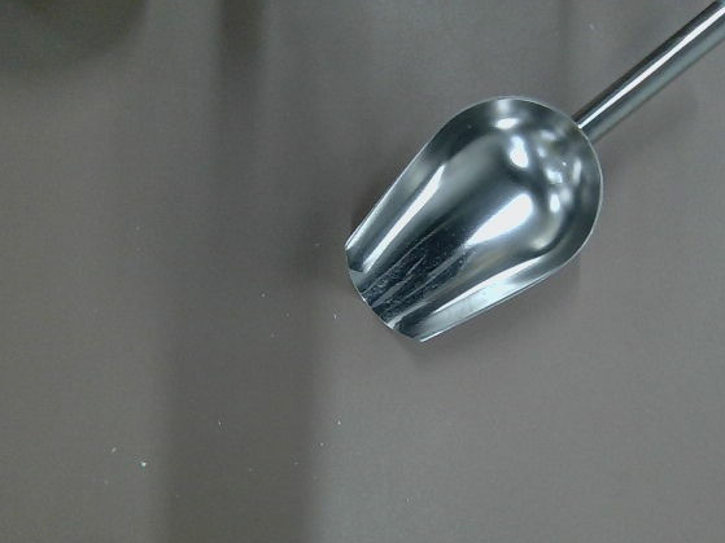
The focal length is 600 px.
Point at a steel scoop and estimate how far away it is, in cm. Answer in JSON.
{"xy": [480, 218], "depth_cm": 32.4}
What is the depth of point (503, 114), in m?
0.32
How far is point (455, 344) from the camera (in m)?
0.35
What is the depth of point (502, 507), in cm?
35.2
